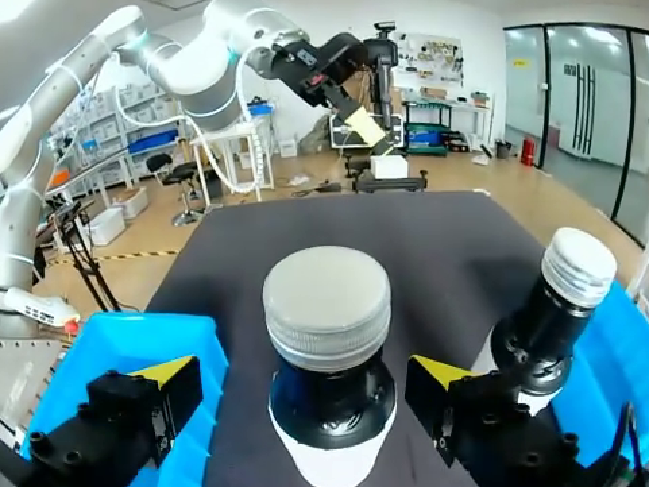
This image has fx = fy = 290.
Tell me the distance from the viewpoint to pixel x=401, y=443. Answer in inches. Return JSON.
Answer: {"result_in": 7.6}
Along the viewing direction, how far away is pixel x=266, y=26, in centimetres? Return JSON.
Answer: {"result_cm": 30.4}
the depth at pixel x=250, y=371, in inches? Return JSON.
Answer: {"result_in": 10.5}
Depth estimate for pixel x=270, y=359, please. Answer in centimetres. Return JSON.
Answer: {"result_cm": 28.1}
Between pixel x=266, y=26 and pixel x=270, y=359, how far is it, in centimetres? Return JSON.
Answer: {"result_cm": 42.6}
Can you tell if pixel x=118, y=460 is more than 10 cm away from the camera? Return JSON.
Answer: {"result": false}
